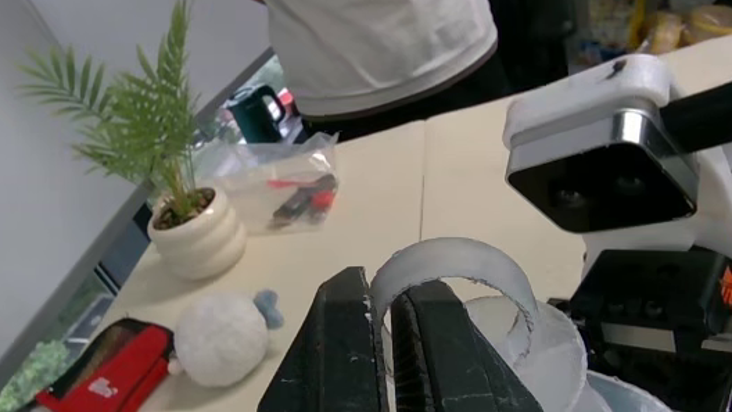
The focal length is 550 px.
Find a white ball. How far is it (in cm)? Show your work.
Pixel: (221, 339)
Edges: (182, 364), (259, 313)
Apparent span = sqrt((259 - 182)^2 + (364 - 313)^2) = 92 px
Actual span ≈ 7.5 cm
Depth = focal length * actual span / apparent span = 550 * 7.5 / 92 = 44.8 cm
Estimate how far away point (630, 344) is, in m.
0.151
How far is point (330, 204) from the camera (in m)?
0.638
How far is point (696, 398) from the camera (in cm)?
13.8
